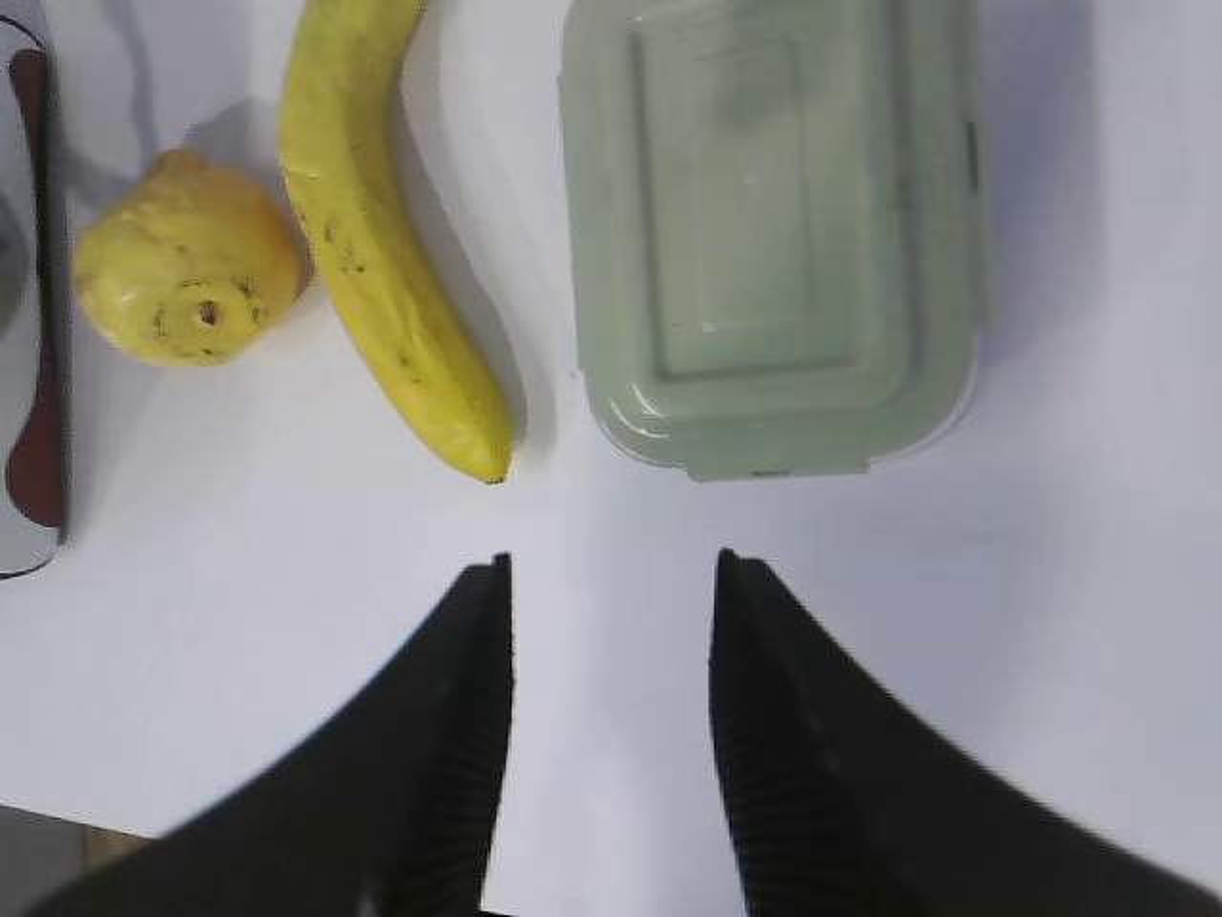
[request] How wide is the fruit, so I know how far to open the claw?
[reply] roughly 7 cm
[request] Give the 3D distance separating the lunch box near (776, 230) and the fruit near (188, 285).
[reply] roughly 20 cm
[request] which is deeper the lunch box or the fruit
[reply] the fruit
